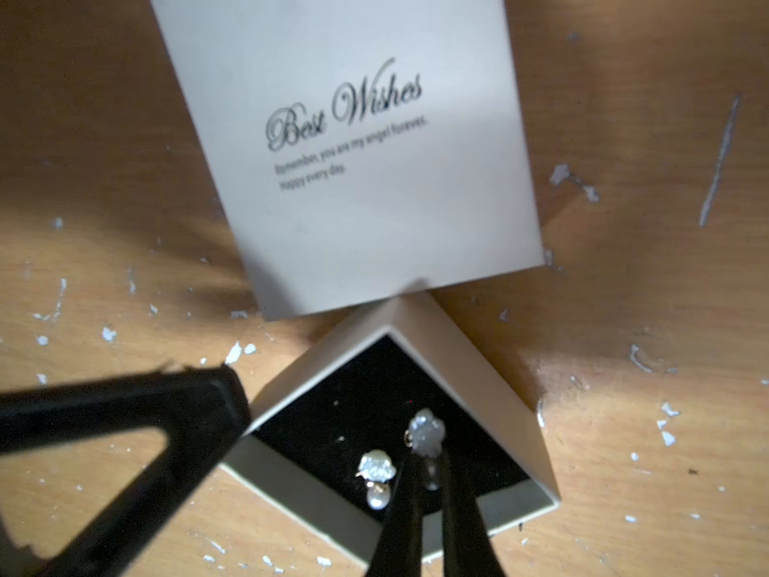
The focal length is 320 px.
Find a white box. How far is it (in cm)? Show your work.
Position in the image: (408, 207)
Endpoints: (206, 160), (520, 110)
Size in pixels = sqrt((520 - 206)^2 + (160 - 110)^2) = 318 px
Actual size ≈ 7.8 cm
Distance from the camera = focal length * actual size / size in pixels = 320 * 7.8 / 318 = 7.8 cm
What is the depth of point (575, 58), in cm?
9.0
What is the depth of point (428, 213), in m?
0.08
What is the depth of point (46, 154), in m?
0.14
